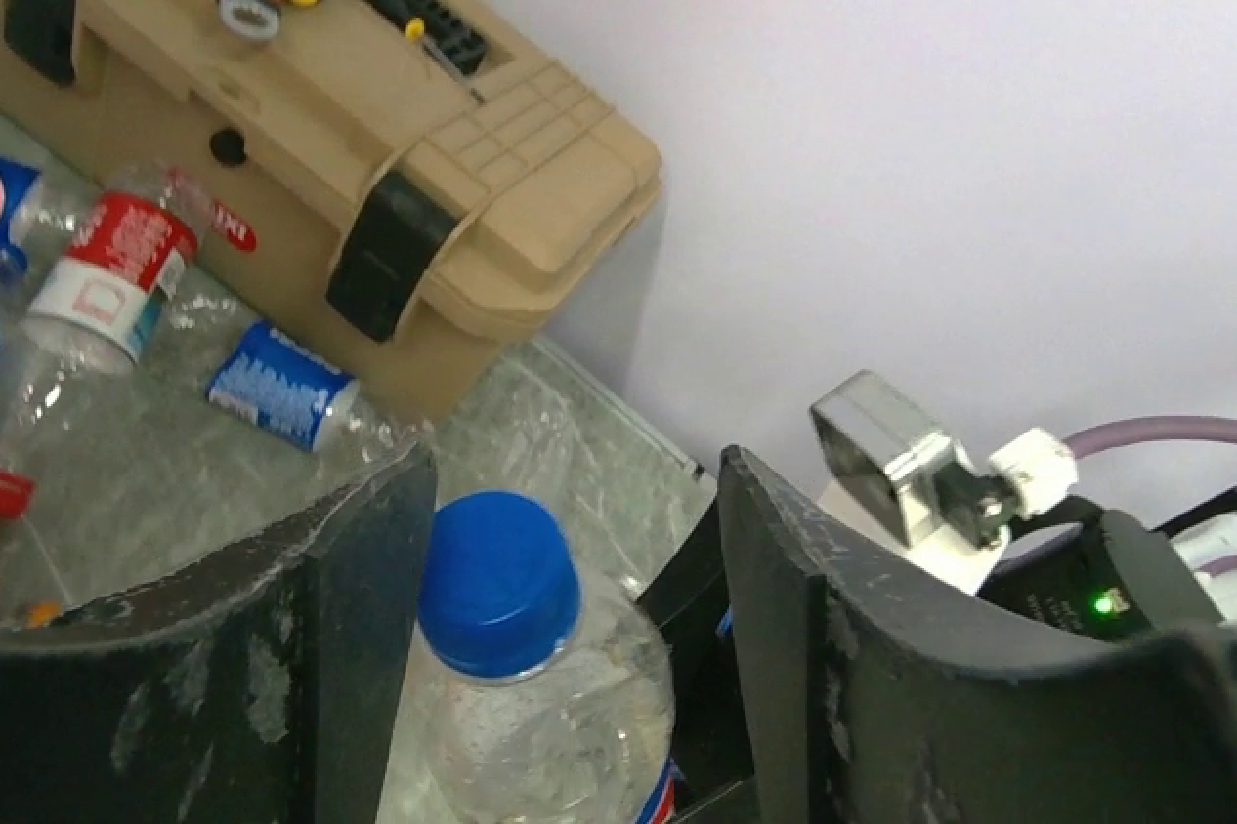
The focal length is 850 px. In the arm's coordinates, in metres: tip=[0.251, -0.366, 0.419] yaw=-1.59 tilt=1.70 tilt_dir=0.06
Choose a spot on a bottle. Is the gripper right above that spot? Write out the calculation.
Bottle: pixel (534, 600)
Going straight down, the gripper lands at: (526, 517)
Offset right in the image ≈ 0.004 m
Offset up in the image ≈ -0.016 m
Image right, in the arm's axes = (cos(yaw), sin(yaw)) = (cos(-1.59), sin(-1.59)) = (-0.019, -1.000)
Image up, in the arm's axes = (-sin(yaw), cos(yaw)) = (1.000, -0.019)
Move = offset right * image right + offset up * image up = 0.004 * (-0.019, -1.000) + (-0.016) * (1.000, -0.019) = (-0.016, -0.004) m
Goal = tip + move = (0.251, -0.366) + (-0.016, -0.004) = (0.235, -0.370) m
Distance to move = sqrt((-0.016)^2 + (-0.004)^2) = 0.016 m
Lined up (within 0.02 m)? 0.016 < 0.02, so yes
